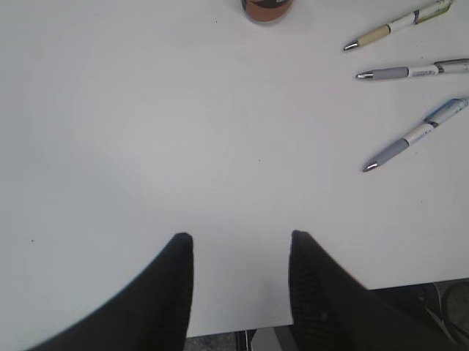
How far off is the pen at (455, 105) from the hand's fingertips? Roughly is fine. 37 centimetres
